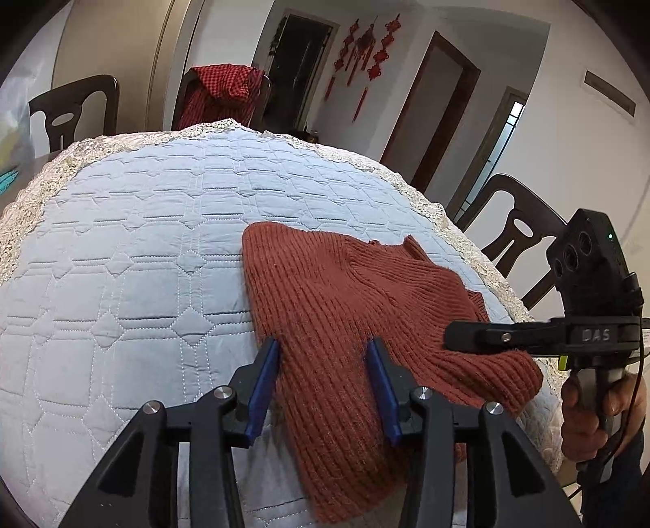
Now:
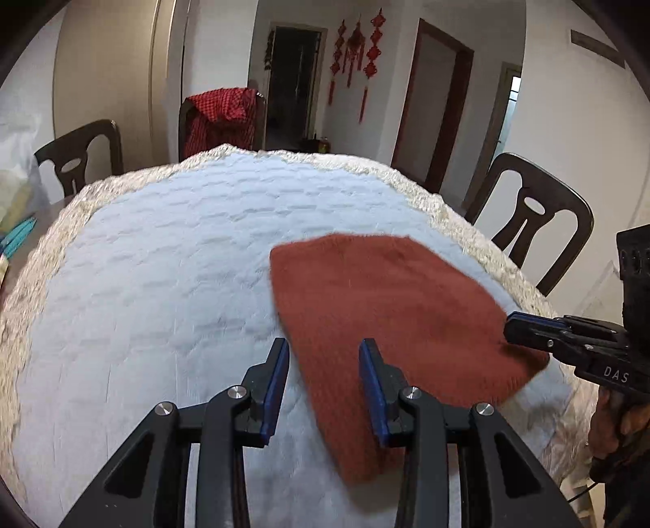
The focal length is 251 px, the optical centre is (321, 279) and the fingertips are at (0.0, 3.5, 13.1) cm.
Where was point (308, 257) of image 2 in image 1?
[324, 247]
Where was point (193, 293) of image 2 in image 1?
[198, 270]
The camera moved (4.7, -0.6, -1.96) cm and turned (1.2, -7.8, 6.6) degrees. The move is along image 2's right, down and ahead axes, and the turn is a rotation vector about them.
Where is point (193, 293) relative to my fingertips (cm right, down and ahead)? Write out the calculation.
Match in image 1: (198, 270)
Lens distortion: too large to triangulate
Depth ≈ 20.3 cm
Right of the camera ≈ -11.4 cm
Down from the camera ≈ 1.3 cm
Offset = (right, down, depth) - fingertips = (-11.4, 1.3, 20.3) - (0.0, 3.5, 13.1) = (-11.4, -2.2, 7.2) cm
Would closing now pinch that exact spot? no
